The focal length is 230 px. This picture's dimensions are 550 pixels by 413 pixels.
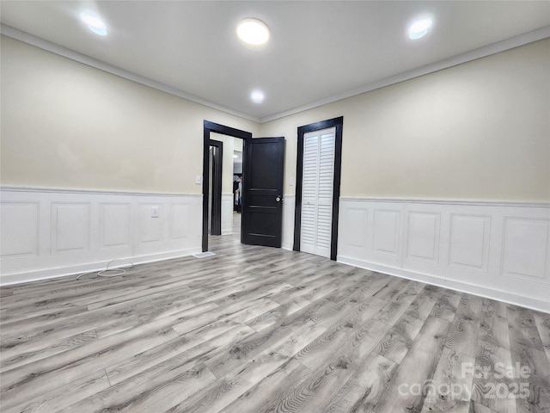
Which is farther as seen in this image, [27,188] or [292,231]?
[292,231]

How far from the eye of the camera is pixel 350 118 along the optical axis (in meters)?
3.45

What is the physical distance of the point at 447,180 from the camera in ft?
8.61

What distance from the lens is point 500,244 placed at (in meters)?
2.30

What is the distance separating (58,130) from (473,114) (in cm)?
462

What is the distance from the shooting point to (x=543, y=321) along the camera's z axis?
189 centimetres

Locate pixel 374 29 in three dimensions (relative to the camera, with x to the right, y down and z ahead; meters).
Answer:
(0.94, -1.68, 2.15)

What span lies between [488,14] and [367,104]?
1.43 meters

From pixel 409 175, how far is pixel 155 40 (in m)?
3.32

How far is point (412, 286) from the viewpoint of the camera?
261cm

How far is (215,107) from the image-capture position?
399cm

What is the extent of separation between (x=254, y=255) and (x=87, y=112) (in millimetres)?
2963

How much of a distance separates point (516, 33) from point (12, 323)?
16.2ft

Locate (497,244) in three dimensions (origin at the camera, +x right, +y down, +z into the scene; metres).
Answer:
(2.28, 0.39, 2.32)

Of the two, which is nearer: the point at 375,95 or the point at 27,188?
the point at 27,188

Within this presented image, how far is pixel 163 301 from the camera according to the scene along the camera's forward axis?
6.75ft

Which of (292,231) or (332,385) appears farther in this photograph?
(292,231)

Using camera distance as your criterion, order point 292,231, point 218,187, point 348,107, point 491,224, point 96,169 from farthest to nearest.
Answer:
point 218,187
point 292,231
point 348,107
point 96,169
point 491,224

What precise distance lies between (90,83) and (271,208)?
3.17 meters

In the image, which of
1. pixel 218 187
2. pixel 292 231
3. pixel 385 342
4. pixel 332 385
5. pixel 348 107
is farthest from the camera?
pixel 218 187

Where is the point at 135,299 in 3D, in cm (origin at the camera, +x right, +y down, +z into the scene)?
(-128, 86, 208)

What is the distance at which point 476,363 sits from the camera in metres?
1.38

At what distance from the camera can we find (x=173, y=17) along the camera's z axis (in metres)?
2.08
